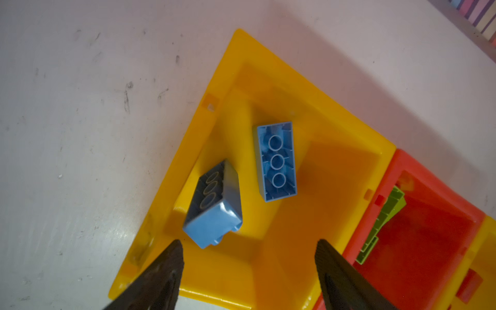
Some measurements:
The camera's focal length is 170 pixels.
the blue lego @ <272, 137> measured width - 4 centimetres
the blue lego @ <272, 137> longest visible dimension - 6 centimetres
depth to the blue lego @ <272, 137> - 15 centimetres
